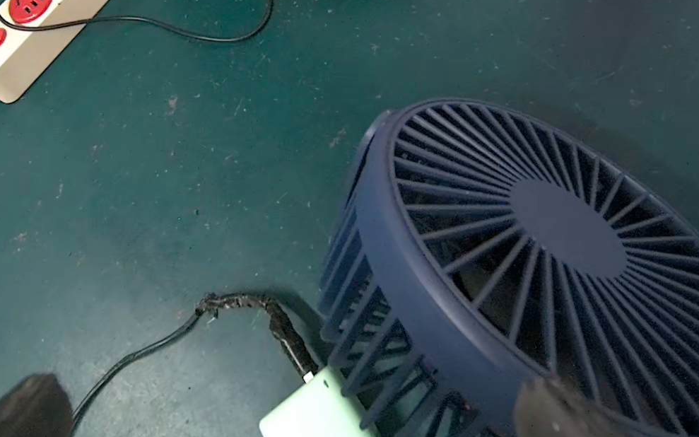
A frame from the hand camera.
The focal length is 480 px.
Measured from the camera, the spot at pixel (328, 420) is 22.2 cm away.
Of the navy blue round fan at (565, 263) and the spot at pixel (490, 124), the one nearer the lens is the navy blue round fan at (565, 263).
Measured from the camera, the spot at pixel (681, 428) is 13.5 cm away.
Between the spot at pixel (504, 63) and the spot at pixel (654, 324), the greater distance from the camera belongs to the spot at pixel (504, 63).
The camera is separated from the spot at pixel (348, 16) by 30.7 cm.
The camera is separated from the spot at pixel (617, 25) by 28.6 cm.
